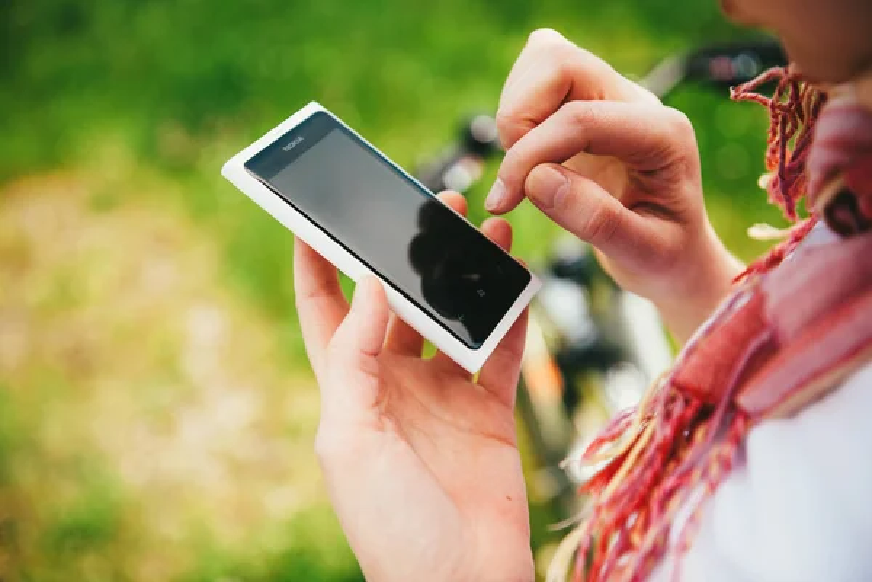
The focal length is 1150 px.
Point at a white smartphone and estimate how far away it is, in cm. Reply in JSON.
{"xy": [385, 232], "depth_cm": 42.3}
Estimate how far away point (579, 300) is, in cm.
61.2
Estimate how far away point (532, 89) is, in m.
0.399
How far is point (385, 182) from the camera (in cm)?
44.2
